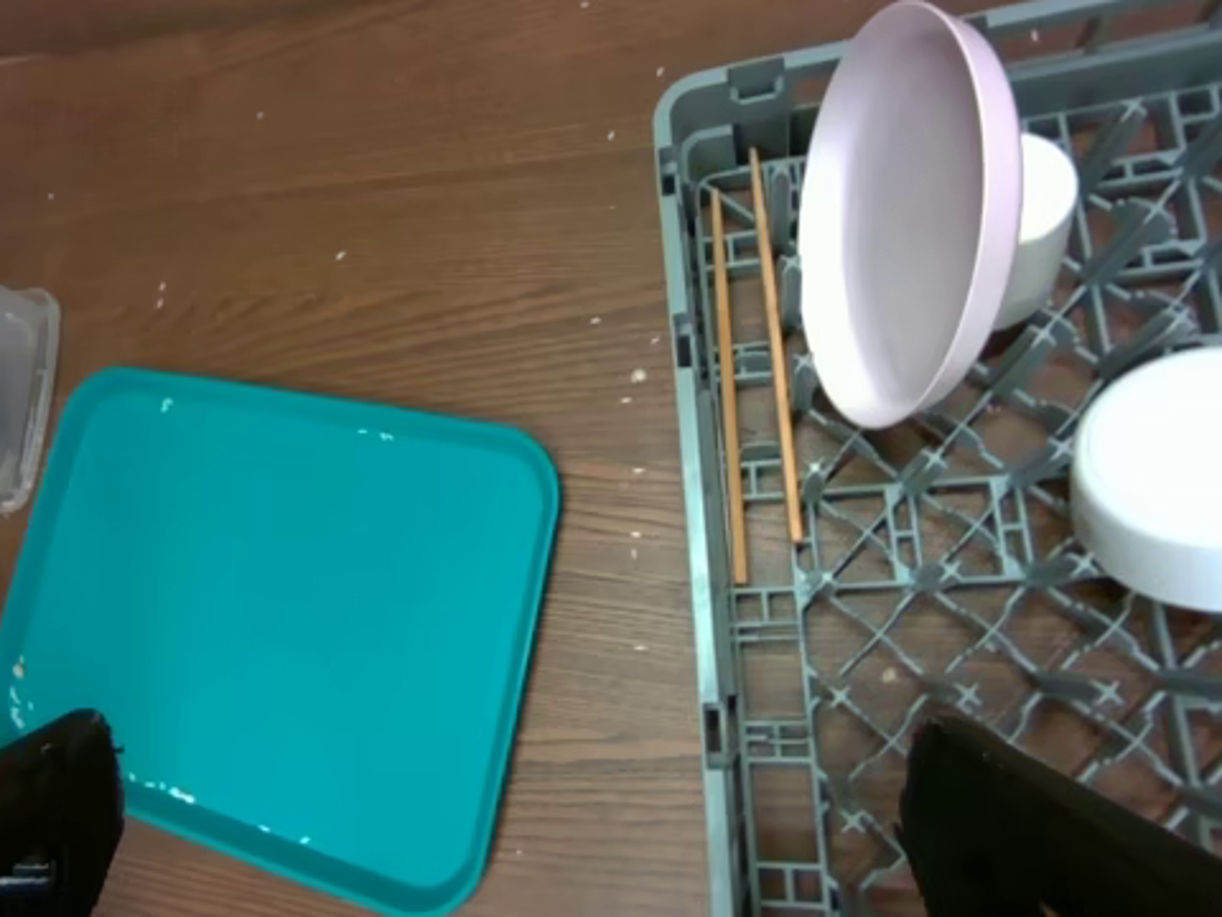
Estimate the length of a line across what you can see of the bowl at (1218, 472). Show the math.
Real span: about 11.3 cm
Edges: (1201, 347), (1201, 610)
Span in pixels = 610 - 347 = 263 px
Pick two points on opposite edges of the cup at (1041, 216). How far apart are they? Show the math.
Real span: about 8.7 cm
Edges: (1027, 316), (1053, 140)
Span in pixels = sqrt((1053 - 1027)^2 + (316 - 140)^2) = 178 px
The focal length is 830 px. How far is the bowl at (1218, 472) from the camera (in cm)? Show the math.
Depth = focal length * real span / span in pixels = 830 * 11.3 / 263 = 35.7 cm
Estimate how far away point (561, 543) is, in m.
0.517
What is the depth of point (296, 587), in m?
0.568
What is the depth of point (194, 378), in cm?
63.4
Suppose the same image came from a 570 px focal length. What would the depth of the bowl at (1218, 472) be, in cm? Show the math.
Depth = focal length * real span / span in pixels = 570 * 11.3 / 263 = 24.5 cm
